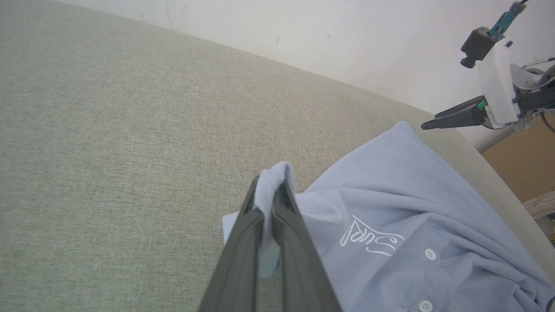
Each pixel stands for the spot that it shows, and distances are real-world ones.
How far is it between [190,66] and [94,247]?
0.251 metres

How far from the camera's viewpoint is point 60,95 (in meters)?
0.197

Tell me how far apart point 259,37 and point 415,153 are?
1.535 ft

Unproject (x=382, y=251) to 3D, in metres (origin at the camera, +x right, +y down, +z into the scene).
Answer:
(0.104, 0.085, 0.207)

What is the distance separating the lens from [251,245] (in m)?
0.067

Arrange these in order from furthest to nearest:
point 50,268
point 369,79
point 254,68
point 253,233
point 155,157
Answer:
point 369,79 → point 254,68 → point 155,157 → point 50,268 → point 253,233

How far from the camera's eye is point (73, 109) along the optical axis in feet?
0.629

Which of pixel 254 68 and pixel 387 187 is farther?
pixel 254 68

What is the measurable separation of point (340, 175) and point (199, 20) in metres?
0.530

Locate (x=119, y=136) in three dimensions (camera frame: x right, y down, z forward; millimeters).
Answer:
(-144, -27, 191)

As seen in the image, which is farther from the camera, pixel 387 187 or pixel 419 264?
pixel 387 187

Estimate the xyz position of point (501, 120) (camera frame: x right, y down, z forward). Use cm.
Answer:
(24.2, -4.9, 21.5)

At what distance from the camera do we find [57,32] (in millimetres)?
259

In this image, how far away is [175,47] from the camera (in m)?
0.322

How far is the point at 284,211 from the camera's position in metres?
0.079

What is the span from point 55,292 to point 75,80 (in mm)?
206

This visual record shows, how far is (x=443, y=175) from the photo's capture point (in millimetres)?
340

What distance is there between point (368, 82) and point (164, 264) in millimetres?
723

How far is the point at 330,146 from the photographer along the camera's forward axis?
0.942 feet

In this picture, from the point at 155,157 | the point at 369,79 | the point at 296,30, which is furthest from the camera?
the point at 369,79

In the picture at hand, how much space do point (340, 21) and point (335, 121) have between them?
0.370 metres

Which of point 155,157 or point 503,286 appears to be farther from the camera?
point 503,286

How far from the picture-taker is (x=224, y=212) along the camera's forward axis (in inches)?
7.34
